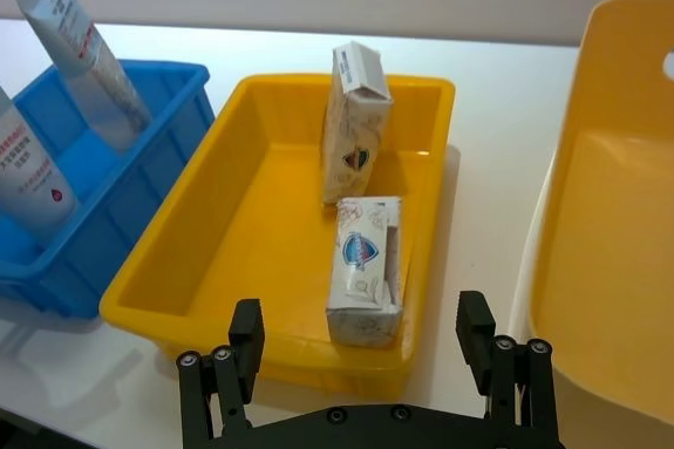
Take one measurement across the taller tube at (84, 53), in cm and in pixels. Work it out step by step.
True size ≈ 4.3 cm
Edge pixels: (58, 71), (104, 41)
Apparent size = √((104 − 58)² + (71 − 41)²) = 55 px
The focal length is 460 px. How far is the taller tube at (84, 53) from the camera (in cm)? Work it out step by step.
Distance from the camera = focal length × true size ÷ apparent size = 460 × 4.3 ÷ 55 = 36.0 cm
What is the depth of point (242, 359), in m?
0.155
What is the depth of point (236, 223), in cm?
38.1
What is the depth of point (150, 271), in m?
0.286
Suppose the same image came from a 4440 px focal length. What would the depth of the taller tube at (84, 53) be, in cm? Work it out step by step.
Distance from the camera = focal length × true size ÷ apparent size = 4440 × 4.3 ÷ 55 = 347.1 cm
